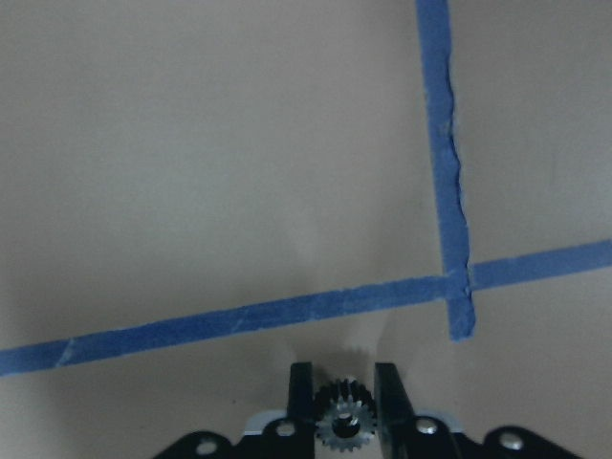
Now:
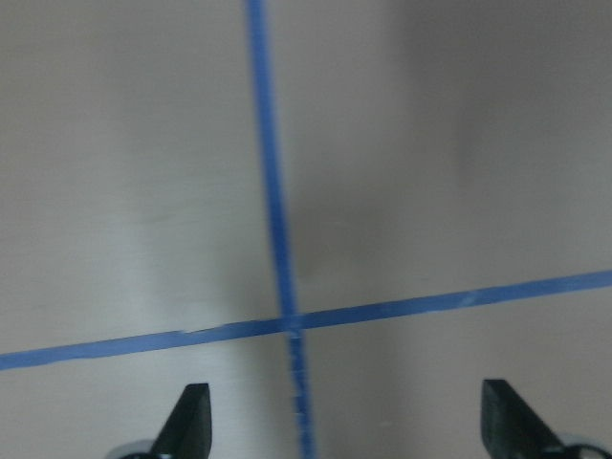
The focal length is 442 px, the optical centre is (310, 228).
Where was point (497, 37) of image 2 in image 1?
out of view
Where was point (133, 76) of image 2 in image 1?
out of view
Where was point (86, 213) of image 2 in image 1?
out of view
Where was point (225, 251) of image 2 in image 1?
out of view
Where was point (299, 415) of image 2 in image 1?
out of view
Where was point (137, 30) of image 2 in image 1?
out of view
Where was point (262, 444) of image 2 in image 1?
out of view
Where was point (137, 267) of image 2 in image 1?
out of view
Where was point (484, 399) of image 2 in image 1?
on the gripper
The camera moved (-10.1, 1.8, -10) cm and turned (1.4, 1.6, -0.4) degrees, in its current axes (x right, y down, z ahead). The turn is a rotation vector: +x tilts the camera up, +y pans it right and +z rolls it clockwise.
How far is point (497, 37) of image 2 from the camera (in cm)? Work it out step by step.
Same point in image 1: out of view, so can't triangulate
Depth by eye ≈ 23.3 cm
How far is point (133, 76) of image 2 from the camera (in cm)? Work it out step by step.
Same point in image 1: out of view, so can't triangulate
Depth by eye ≈ 22.6 cm
